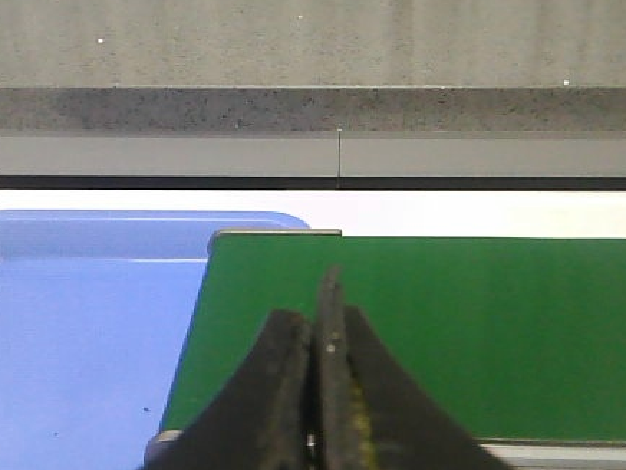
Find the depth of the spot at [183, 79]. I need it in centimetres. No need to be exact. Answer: 55 cm.
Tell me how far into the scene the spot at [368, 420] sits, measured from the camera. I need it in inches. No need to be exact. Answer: The spot at [368, 420] sits about 3 in away.
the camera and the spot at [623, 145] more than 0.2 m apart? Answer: Yes.
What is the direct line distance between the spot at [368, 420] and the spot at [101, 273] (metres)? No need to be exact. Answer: Roughly 0.44 m.
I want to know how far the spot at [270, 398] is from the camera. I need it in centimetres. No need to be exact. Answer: 8 cm.
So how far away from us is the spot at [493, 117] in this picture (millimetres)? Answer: About 544 mm from the camera.
